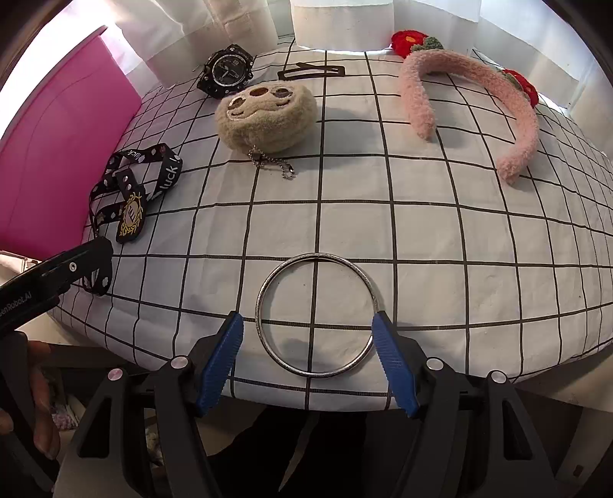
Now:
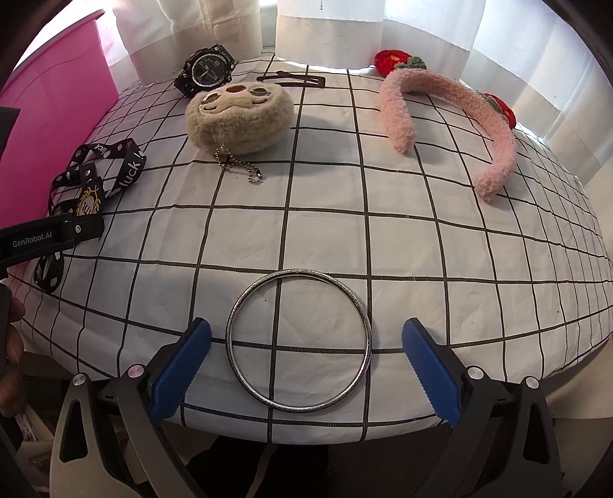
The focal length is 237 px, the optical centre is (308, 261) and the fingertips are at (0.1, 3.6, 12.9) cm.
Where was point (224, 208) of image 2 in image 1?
[263, 203]
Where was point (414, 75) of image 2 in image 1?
[431, 56]
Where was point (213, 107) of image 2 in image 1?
[240, 112]
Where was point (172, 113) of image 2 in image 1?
[200, 114]
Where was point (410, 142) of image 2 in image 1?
[431, 128]
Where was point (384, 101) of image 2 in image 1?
[404, 88]
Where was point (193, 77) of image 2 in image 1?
[214, 79]
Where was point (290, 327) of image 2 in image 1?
[326, 308]
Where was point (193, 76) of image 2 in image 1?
[214, 78]
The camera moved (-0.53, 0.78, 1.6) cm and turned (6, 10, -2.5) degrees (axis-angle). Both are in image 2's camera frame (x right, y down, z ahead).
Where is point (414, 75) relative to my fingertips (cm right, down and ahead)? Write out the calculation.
Same point in image 1: (431, 56)
Lens distortion: too large to triangulate
Estimated depth ≈ 16.6 cm
Right of the camera ≈ 10.9 cm
Down from the camera ≈ -19.0 cm
Offset = (right, down, depth) − fingertips = (10.9, -19.0, 16.6) − (0.1, 3.6, 12.9) = (10.8, -22.6, 3.7) cm
Between the fingers? no
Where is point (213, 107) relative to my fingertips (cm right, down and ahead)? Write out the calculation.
Same point in image 1: (240, 112)
Lens distortion: too large to triangulate
Estimated depth ≈ 11.8 cm
Right of the camera ≈ -6.0 cm
Down from the camera ≈ -9.8 cm
Offset = (right, down, depth) − fingertips = (-6.0, -9.8, 11.8) − (0.1, 3.6, 12.9) = (-6.1, -13.4, -1.1) cm
Between the fingers? no
